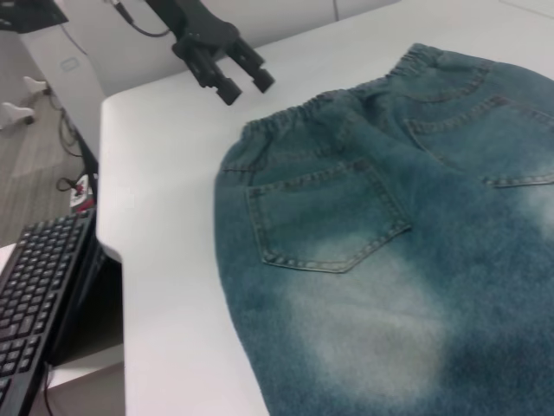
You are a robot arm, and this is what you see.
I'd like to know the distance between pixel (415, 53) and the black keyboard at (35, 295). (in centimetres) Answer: 62.9 centimetres
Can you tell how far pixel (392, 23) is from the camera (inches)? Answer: 31.1 inches
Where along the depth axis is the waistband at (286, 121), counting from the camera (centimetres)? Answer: 57.5 centimetres
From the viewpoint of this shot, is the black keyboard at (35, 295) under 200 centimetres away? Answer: yes
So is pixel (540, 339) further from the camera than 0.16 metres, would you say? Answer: yes
